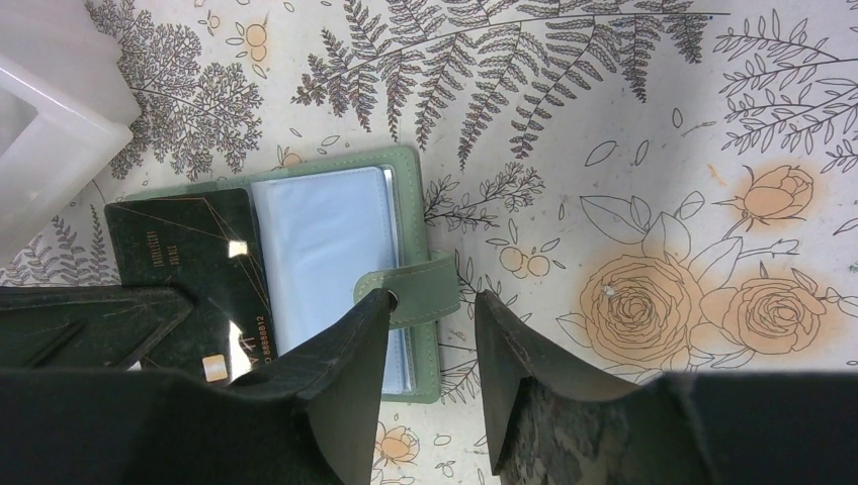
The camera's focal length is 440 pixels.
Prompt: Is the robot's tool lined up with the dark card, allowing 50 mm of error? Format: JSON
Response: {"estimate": false}

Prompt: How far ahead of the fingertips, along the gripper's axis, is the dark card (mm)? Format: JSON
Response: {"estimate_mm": 39}

